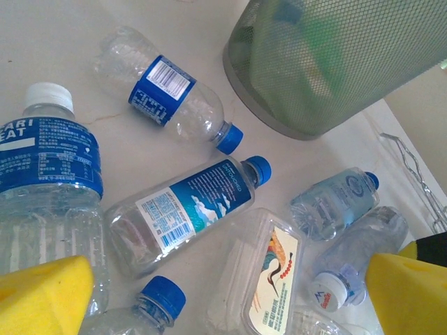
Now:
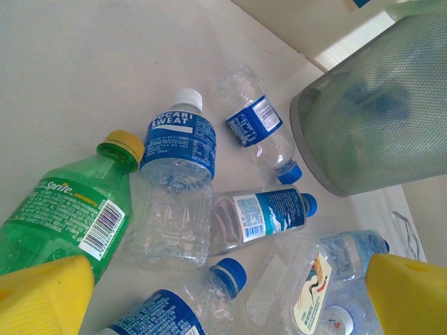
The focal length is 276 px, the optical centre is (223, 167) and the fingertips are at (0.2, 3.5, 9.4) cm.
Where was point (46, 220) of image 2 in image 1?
out of view
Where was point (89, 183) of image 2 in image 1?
out of view
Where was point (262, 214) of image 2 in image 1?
[184, 209]
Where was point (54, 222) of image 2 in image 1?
out of view
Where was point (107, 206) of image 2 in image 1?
out of view
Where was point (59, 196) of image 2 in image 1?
out of view
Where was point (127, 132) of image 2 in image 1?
out of view
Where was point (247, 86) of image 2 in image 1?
[129, 53]
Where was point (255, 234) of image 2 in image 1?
[179, 238]
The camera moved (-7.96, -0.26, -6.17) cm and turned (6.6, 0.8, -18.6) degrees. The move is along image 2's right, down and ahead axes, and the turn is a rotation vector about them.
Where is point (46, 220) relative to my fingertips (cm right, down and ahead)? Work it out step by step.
In image 1: out of view, so can't triangulate
Depth by eye ≈ 13.9 cm
Right of the camera ≈ -9.1 cm
Down from the camera ≈ 2.8 cm
From the fingertips = (right, down, depth) - fingertips = (-9.1, 2.8, 13.9) - (0.2, 3.5, 9.4) = (-9.3, -0.7, 4.5) cm
Is that point where the fingertips would close? no
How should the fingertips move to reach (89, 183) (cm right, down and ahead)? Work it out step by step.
In image 1: out of view, so can't triangulate
Depth by eye ≈ 15.9 cm
Right of the camera = (x - centre x) * depth / focal length = (89 - 223) * 15.9 / 276 = -7.7 cm
Down from the camera = (y - centre y) * depth / focal length = (183 - 167) * 15.9 / 276 = 0.9 cm
From the fingertips = (right, down, depth) - fingertips = (-7.7, 0.9, 15.9) - (0.2, 3.5, 9.4) = (-7.9, -2.6, 6.5) cm
Is that point where the fingertips would close? no
